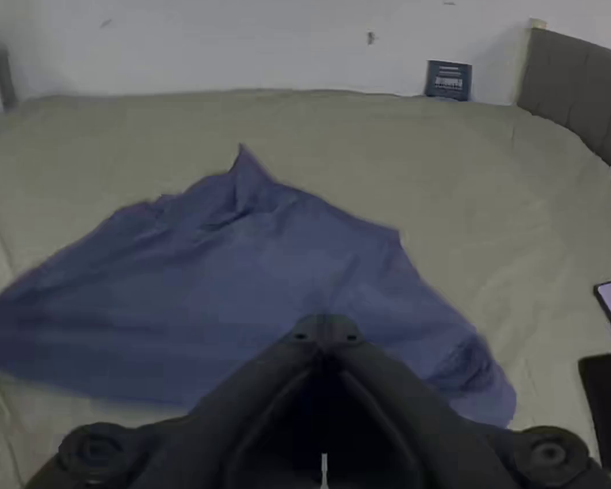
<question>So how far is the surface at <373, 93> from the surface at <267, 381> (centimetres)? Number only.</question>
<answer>114.6</answer>
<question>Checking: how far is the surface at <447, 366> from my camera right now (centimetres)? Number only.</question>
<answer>28.0</answer>
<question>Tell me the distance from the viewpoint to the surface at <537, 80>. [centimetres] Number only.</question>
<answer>80.1</answer>
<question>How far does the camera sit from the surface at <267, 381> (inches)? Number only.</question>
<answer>3.1</answer>
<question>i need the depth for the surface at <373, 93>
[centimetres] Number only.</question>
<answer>104.6</answer>
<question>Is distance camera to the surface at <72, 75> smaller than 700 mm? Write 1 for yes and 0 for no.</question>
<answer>0</answer>
